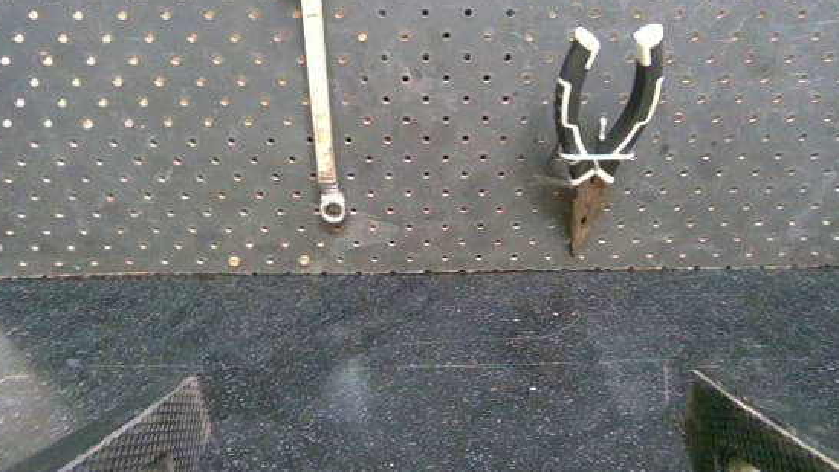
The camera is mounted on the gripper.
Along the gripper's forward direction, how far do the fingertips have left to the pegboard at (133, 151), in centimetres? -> 23.3cm
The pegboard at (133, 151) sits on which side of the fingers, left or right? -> Left
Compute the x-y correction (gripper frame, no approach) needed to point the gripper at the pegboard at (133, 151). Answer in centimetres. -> Left: 21.6cm, down: 3.2cm
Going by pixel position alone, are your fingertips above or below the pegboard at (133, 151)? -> Below
